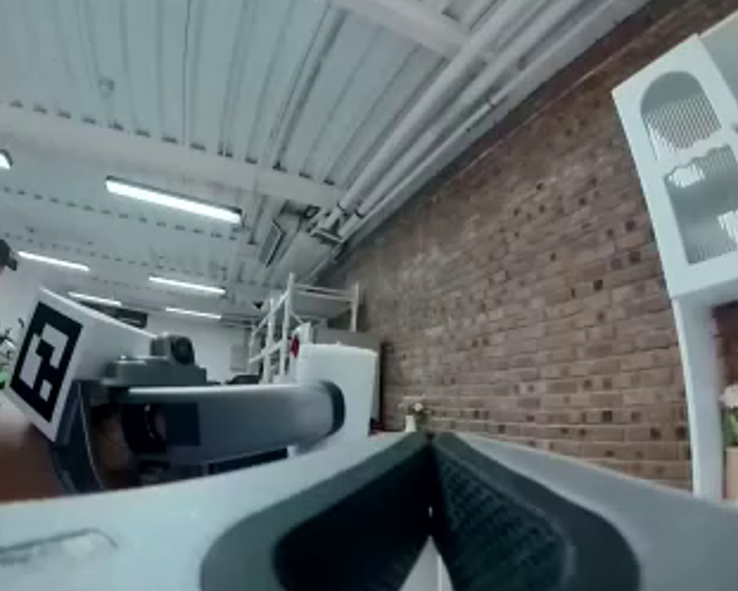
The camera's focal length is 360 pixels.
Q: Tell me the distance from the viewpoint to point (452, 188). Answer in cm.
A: About 254.9cm.
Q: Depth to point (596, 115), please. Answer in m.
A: About 1.331m.
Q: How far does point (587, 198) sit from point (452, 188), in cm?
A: About 128.3cm.
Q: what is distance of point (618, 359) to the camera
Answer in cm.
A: About 117.2cm.
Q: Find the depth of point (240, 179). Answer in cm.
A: About 383.4cm.
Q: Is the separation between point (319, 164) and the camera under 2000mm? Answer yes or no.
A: No.
